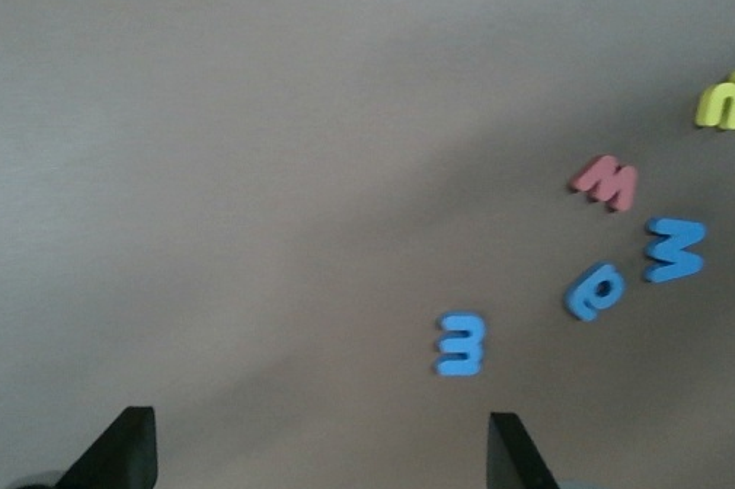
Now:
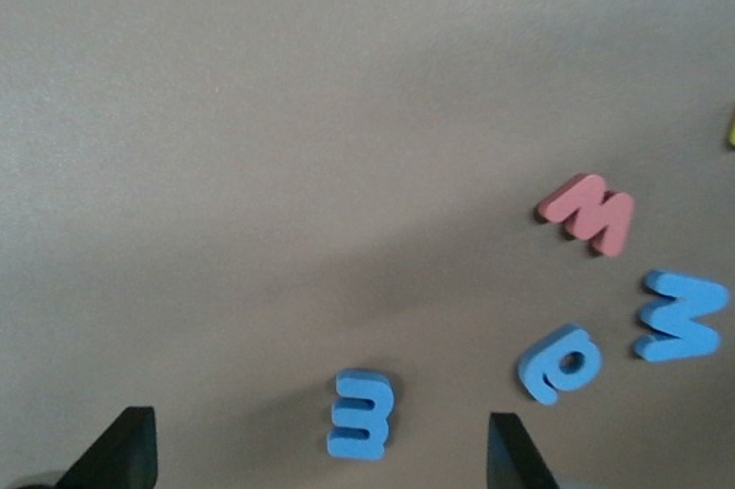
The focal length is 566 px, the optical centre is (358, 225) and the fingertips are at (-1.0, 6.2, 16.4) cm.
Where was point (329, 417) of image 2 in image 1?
[436, 348]
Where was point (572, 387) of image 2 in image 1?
[606, 306]
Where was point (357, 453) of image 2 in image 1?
[459, 371]
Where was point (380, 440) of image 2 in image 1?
[477, 359]
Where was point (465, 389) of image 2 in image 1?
[531, 315]
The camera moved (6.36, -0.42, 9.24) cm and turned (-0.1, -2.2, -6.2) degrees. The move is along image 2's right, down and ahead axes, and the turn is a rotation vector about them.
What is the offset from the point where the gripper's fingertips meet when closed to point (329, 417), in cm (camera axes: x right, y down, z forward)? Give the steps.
In image 1: (436, 348)
Lens distortion: small
Without the rotation = (436, 348) rotated by (0.1, 2.2, 6.2) degrees = (444, 357)
Parallax in x = 444 - 329 = 115 px
Pixels from centre = 444 - 358 = 86 px
Depth = (focal length * move right - pixels from centre * move ahead) / parallax = (566 * 6.36 - 86 * 9.24) / 115 = (3599.76 - 794.64) / 115 = 2805.12 / 115 = 24.4 cm
Right of the camera = (x - centre x) * depth / focal length = (329 - 358) * 24.4 / 566 = -1.3 cm
Down from the camera = (y - centre y) * depth / focal length = (417 - 225) * 24.4 / 566 = 8.3 cm
From the fingertips = (right, down, depth) - fingertips = (-1.3, 8.3, 24.4) - (-1.0, 6.2, 16.4) = (-0.3, 2.1, 8.0) cm
Between the fingers? no
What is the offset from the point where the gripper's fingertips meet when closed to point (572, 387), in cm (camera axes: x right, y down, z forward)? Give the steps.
In image 1: (606, 306)
Lens distortion: small
Without the rotation = (606, 306) rotated by (0.1, 2.2, 6.2) degrees = (622, 334)
Parallax in y = 334 - 387 = -53 px
Pixels from centre = 334 - 225 = 109 px
Depth = (focal length * move down - pixels from centre * move ahead) / parallax = (566 * (-0.42) - 109 * 9.24) / (-53) = (-237.72 - 1007.16) / (-53) = -1244.88 / (-53) = 23.5 cm
Right of the camera = (x - centre x) * depth / focal length = (572 - 358) * 23.5 / 566 = 8.9 cm
Down from the camera = (y - centre y) * depth / focal length = (387 - 225) * 23.5 / 566 = 6.7 cm
From the fingertips = (right, down, depth) - fingertips = (8.9, 6.7, 23.5) - (-1.0, 6.2, 16.4) = (9.9, 0.5, 7.1) cm
Between the fingers? no
